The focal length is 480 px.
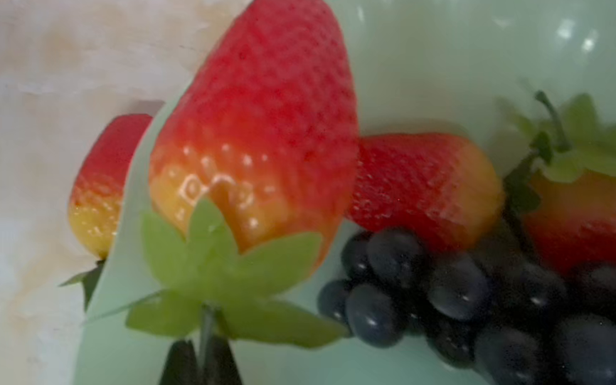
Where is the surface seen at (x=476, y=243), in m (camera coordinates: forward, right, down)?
(0.183, 0.053, 0.014)

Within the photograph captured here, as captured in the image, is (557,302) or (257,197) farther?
(557,302)

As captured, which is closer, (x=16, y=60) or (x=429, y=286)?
(x=429, y=286)

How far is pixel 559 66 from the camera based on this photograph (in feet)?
0.58

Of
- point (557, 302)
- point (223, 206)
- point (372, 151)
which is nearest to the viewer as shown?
point (223, 206)

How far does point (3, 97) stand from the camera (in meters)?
0.22

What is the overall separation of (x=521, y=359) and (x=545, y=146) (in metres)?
0.06

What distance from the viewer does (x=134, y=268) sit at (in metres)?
0.14

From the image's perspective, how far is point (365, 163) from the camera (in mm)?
181

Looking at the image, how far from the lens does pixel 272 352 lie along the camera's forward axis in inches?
7.41

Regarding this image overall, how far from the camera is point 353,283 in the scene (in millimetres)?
187

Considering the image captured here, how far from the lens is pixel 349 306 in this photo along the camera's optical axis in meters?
0.17

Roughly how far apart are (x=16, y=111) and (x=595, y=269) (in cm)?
23.7

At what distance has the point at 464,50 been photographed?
17.6 cm

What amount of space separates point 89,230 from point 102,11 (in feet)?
0.39

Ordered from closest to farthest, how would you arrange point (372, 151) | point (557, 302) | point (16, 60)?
point (557, 302) → point (372, 151) → point (16, 60)

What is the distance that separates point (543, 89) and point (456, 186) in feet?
0.14

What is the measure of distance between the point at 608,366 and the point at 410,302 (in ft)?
0.16

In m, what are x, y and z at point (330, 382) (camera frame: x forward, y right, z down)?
(0.192, 0.005, 0.061)

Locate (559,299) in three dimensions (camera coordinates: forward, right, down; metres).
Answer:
(0.159, 0.066, 0.025)

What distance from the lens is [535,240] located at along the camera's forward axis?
17.9cm

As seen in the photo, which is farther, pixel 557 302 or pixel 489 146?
pixel 489 146

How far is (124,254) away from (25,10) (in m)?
0.18
